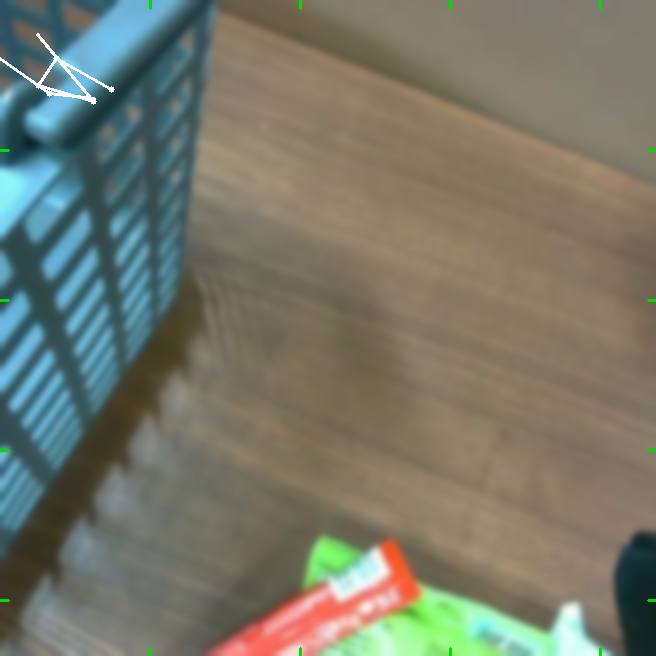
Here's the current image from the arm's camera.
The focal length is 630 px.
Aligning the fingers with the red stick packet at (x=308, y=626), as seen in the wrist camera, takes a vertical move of 20.9 centimetres down.
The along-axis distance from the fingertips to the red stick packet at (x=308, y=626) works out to 16.3 centimetres.
